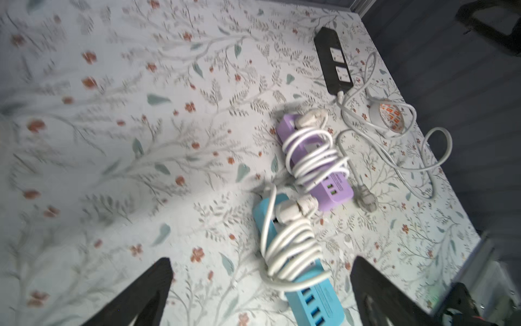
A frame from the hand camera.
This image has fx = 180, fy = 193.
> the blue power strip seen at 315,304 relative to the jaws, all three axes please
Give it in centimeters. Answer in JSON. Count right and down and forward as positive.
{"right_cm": 6.4, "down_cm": 14.3, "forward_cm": 5.6}
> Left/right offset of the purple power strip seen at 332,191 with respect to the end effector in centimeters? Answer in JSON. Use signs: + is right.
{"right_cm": 10.1}
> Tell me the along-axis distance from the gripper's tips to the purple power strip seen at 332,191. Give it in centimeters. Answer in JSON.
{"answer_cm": 15.1}
